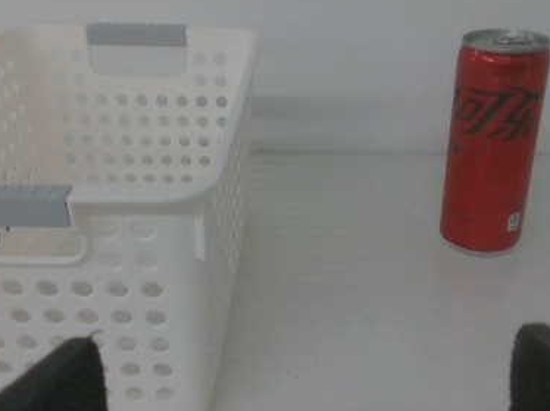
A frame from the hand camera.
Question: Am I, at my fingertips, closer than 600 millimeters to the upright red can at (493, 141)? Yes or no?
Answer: yes

